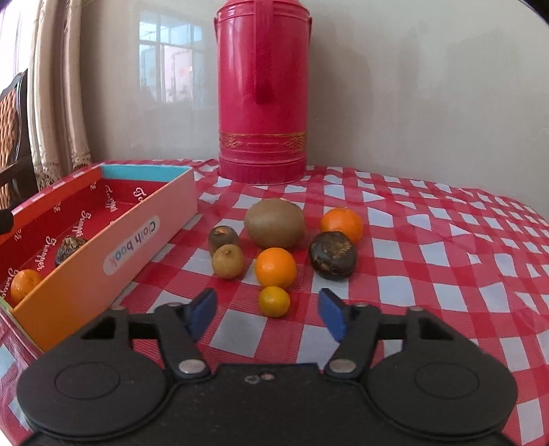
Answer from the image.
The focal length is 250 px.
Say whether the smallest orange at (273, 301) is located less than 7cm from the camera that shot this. no
